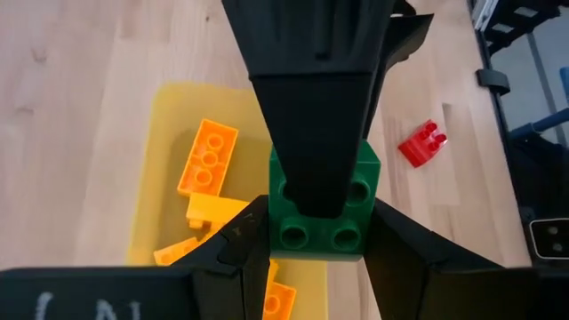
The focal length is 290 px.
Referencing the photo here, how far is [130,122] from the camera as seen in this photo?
0.802 feet

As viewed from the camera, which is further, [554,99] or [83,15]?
[554,99]

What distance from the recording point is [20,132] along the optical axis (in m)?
0.218

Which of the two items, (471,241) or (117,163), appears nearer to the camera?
(117,163)

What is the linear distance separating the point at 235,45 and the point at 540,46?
103.58 inches

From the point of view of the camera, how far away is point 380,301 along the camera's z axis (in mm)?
83

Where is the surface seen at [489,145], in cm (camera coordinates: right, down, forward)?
(25.9, -2.3, 36.4)

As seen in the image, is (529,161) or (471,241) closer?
(471,241)

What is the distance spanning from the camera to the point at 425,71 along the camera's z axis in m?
0.367

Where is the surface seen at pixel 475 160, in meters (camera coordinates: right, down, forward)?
(0.230, -0.003, 0.349)

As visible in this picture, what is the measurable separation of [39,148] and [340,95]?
0.255 meters

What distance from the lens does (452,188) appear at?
32.6 cm

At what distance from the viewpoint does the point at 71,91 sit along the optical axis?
0.779 feet

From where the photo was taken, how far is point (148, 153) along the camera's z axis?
0.710 ft

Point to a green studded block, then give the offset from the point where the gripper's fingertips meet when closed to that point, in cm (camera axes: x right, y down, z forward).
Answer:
(322,218), offset (0.0, -0.3, -2.4)

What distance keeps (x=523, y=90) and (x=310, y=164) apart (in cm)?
237.7

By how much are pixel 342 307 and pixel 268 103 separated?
23.8 centimetres

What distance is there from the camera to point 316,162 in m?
0.072
